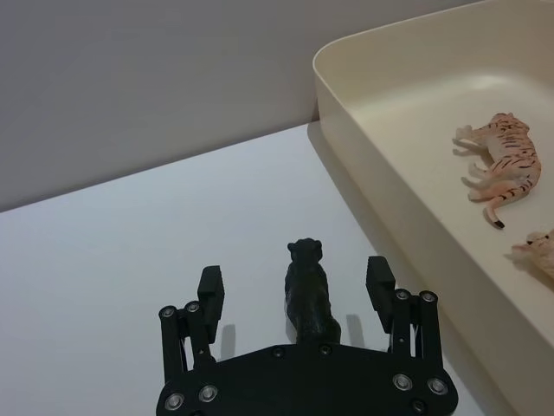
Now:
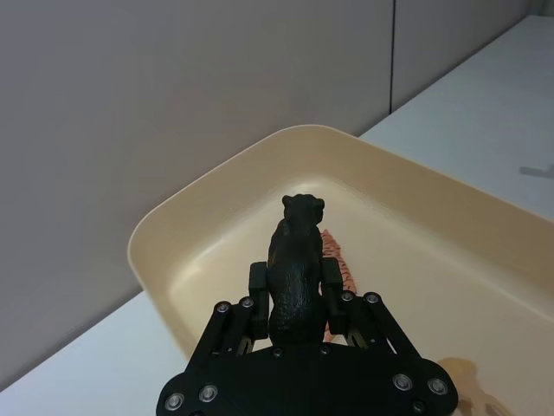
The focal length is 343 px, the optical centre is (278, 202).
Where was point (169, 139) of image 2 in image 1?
out of view
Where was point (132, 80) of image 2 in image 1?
out of view
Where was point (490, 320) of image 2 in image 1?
out of view
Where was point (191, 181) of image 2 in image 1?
[376, 27]
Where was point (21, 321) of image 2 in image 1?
[203, 101]
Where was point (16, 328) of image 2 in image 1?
[198, 105]
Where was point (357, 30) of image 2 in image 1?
out of view
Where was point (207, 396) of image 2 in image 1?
on the gripper
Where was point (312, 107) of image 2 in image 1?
out of view
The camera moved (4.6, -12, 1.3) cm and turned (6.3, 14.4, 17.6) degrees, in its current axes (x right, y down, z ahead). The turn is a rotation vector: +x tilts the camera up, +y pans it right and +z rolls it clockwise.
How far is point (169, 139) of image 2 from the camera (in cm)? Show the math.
In image 1: out of view, so can't triangulate
Depth: about 30.4 cm
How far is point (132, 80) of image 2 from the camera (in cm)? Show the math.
In image 1: out of view, so can't triangulate
Depth: about 26.2 cm
